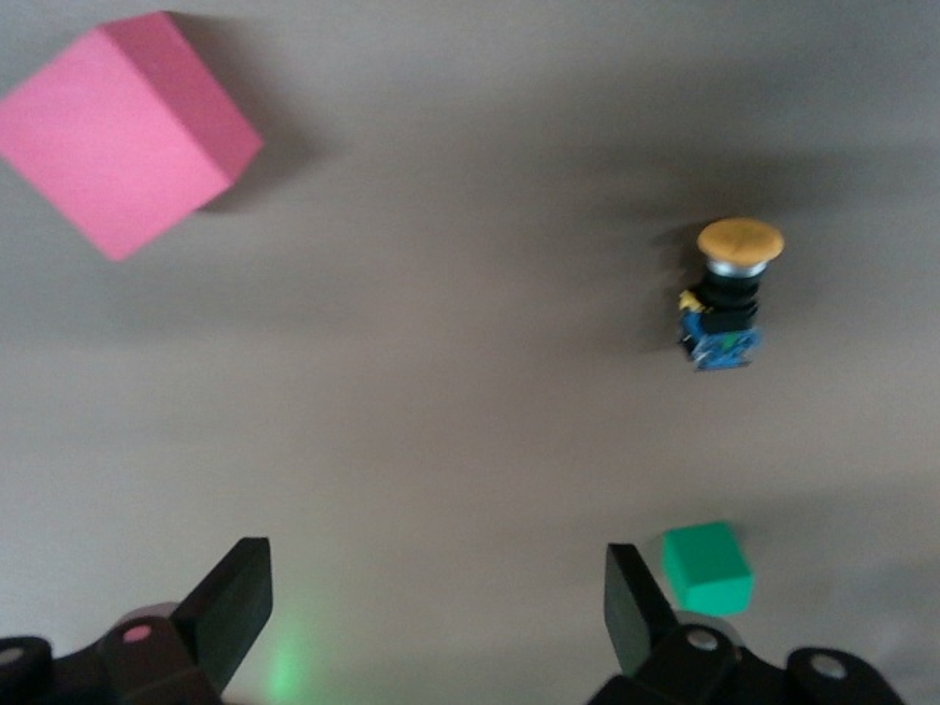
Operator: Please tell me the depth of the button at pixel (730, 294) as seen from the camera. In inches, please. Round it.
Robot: 12 in
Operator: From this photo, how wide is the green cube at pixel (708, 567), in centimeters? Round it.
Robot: 6 cm
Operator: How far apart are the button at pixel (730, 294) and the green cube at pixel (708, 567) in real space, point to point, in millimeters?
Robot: 233 mm
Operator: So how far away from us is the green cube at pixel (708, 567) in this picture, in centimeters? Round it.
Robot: 42 cm
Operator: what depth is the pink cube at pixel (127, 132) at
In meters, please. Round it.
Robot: 0.19 m
